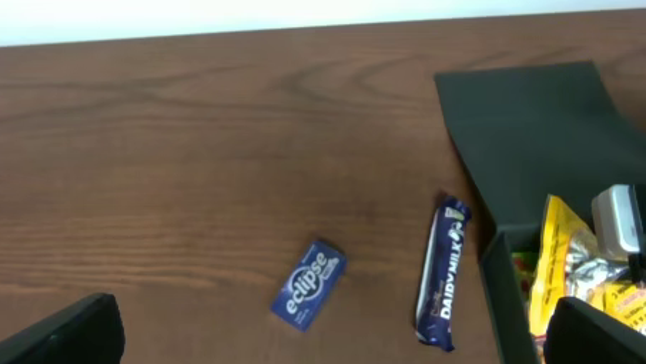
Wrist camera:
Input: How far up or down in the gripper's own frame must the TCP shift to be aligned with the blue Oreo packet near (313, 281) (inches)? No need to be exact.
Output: 9 inches down
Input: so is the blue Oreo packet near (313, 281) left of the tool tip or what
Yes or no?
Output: yes
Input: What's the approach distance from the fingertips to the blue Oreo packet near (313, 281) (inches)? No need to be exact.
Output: 10 inches
